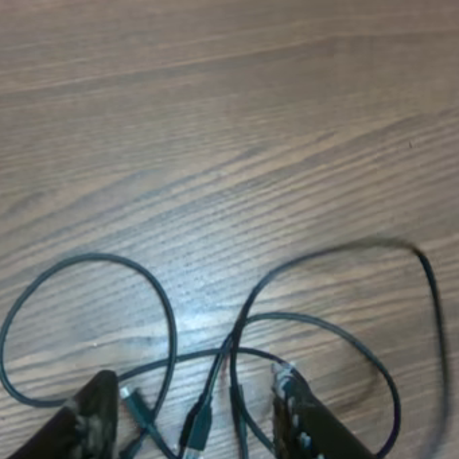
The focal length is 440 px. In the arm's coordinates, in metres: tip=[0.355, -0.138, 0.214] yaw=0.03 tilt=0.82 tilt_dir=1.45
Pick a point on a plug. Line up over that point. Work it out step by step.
Plug: at (197, 426)
Where the gripper would land: (150, 396)
Error right in the image ≈ 0.031 m
Error up in the image ≈ -0.018 m
Image right, in the arm's axes = (cos(yaw), sin(yaw)) = (cos(0.03), sin(0.03)) = (1.000, 0.030)
Image up, in the arm's axes = (-sin(yaw), cos(yaw)) = (-0.030, 1.000)
Move = error right × image right + error up × image up = 0.031 × (1.000, 0.030) + (-0.018) × (-0.030, 1.000) = (0.032, -0.017) m
Goal = tip + move = (0.355, -0.138) + (0.032, -0.017) = (0.387, -0.155) m
Length of the move = √(0.032² + (-0.017)²) = 0.036 m
Lined up before the move (within 0.02 m)? 0.036 ≥ 0.02, so no
